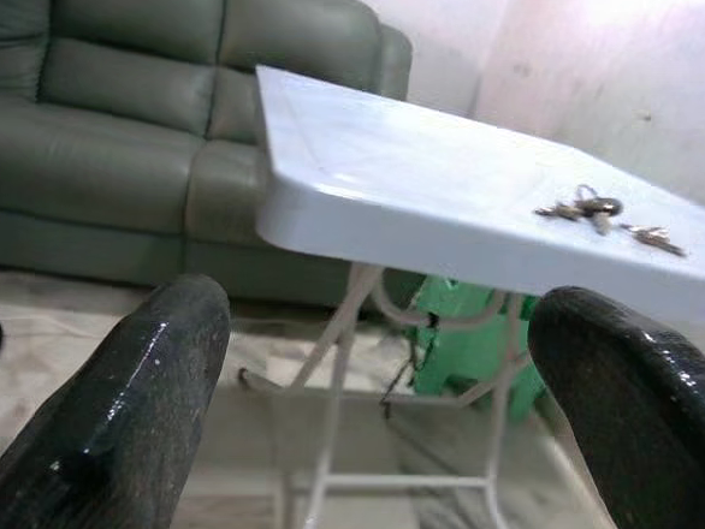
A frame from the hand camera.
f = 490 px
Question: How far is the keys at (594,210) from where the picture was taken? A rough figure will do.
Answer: approximately 44 cm

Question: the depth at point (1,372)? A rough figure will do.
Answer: approximately 102 cm

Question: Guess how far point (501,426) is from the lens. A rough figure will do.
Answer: approximately 92 cm

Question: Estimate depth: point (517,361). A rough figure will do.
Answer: approximately 90 cm

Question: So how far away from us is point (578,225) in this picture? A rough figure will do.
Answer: approximately 41 cm

